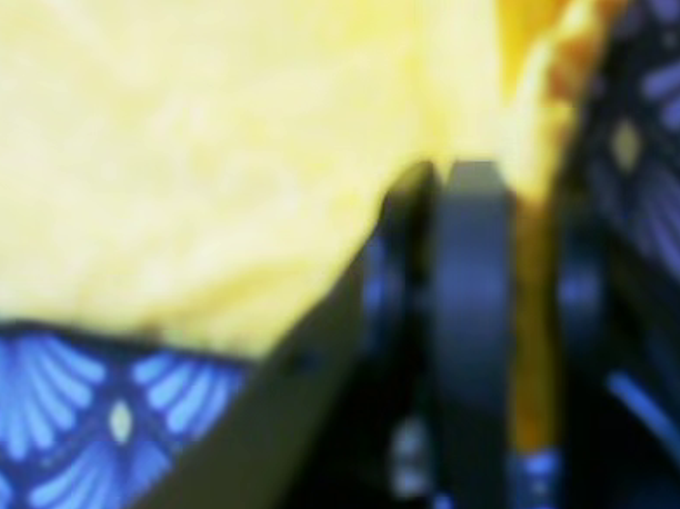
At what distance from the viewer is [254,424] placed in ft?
0.26

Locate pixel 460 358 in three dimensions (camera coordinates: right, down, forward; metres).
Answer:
(0.011, 0.010, 0.086)

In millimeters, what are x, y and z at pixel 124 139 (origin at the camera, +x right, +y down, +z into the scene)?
(-29, -16, 144)

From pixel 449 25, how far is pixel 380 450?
0.06m

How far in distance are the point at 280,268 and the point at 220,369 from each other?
20mm

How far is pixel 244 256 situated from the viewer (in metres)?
0.14

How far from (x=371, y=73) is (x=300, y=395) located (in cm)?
6.0

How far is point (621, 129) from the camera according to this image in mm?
119

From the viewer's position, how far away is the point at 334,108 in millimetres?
131

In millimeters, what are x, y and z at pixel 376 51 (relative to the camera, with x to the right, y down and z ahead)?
(6, -27, 128)

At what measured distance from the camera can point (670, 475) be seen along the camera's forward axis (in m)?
0.07

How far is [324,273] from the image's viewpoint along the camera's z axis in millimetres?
132

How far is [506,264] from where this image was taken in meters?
0.09

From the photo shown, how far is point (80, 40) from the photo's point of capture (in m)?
0.15

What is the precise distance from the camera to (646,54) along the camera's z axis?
0.12 metres
